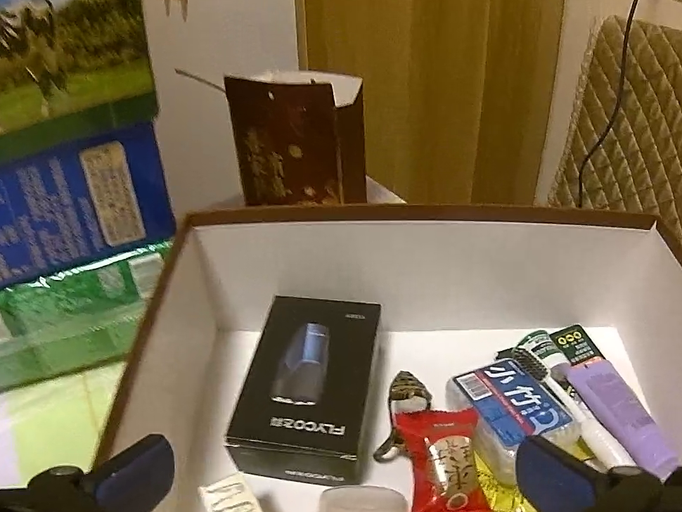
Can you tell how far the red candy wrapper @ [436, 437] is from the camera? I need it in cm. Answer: about 28.8 centimetres
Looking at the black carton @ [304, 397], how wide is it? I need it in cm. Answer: about 7.6 centimetres
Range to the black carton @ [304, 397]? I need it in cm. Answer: about 31.2 centimetres
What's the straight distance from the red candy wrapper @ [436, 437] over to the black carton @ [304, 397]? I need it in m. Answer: about 0.083 metres
